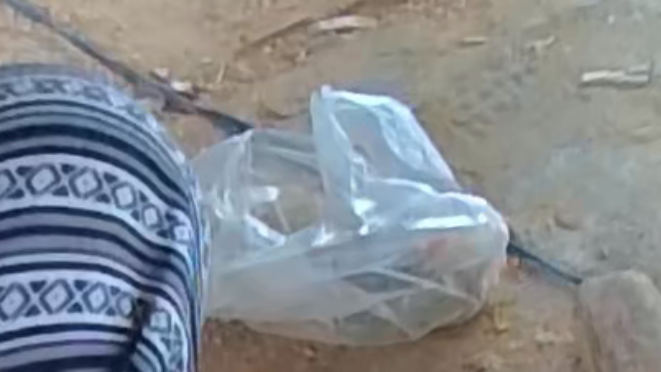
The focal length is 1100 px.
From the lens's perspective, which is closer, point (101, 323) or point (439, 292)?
point (101, 323)

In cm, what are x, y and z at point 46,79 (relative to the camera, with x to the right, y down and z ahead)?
(-8.8, -3.3, 35.6)

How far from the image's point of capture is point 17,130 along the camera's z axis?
34.3cm

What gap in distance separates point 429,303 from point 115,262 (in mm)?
401

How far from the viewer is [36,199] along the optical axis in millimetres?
334

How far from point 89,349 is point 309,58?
0.694 m

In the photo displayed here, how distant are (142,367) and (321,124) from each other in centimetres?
44.4

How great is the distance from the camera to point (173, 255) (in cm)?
35.3

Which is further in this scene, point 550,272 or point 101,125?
point 550,272

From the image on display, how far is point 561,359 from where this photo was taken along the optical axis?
2.286 feet

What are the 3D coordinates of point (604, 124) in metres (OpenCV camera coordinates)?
(0.225, -0.051, 0.889)

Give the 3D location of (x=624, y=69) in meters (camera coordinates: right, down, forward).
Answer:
(0.255, -0.101, 0.939)

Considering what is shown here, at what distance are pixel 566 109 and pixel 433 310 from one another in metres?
0.267

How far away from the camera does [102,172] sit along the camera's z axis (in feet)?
1.131

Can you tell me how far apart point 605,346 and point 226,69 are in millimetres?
490

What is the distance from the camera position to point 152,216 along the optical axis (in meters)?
0.353

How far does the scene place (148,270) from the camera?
0.348 metres

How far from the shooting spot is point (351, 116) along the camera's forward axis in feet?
2.535

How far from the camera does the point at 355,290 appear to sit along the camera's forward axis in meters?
0.718

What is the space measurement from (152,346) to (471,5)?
781 millimetres
